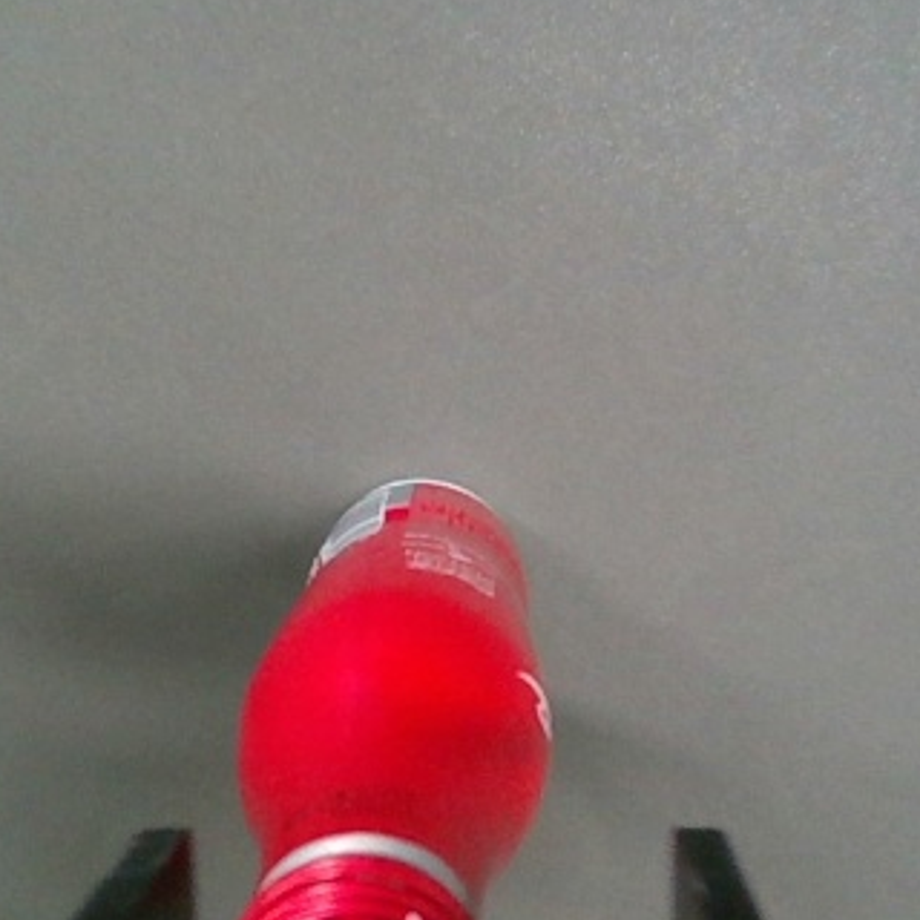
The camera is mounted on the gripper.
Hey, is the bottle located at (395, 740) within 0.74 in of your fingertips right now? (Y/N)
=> N.
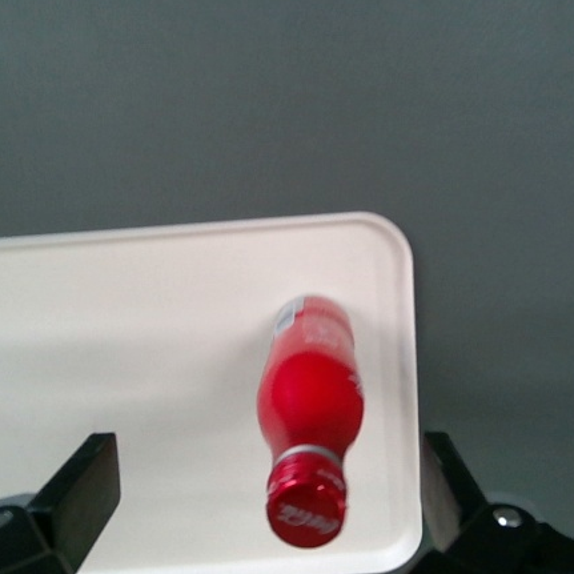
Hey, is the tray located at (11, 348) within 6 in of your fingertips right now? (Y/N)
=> N.
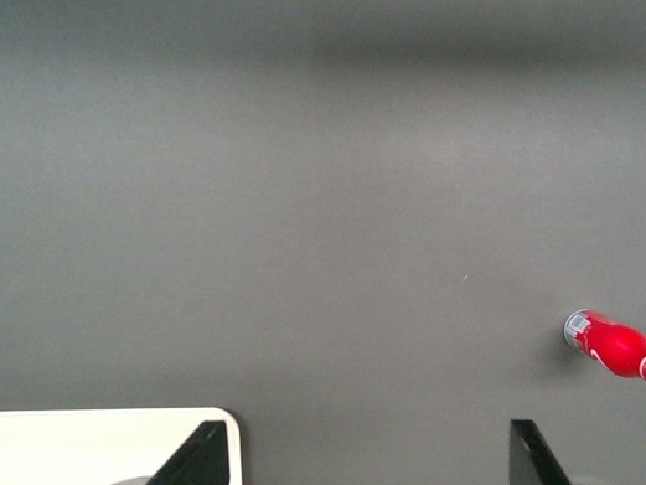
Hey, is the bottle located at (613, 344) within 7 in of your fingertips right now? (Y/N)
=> N.
